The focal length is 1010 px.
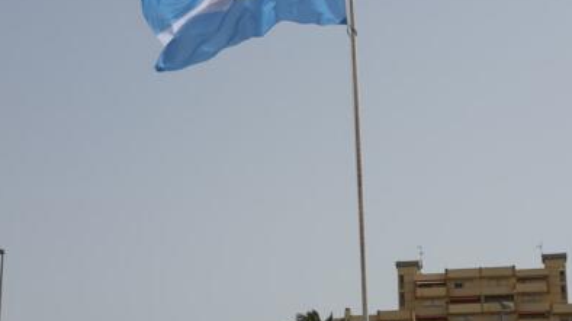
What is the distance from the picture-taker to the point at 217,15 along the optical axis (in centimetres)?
2201

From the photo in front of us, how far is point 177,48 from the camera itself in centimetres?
2170

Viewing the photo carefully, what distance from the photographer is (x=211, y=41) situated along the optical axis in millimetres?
21879

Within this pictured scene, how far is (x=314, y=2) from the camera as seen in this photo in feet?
74.2

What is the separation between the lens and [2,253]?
3404 centimetres

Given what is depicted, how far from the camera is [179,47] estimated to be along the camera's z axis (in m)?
21.7
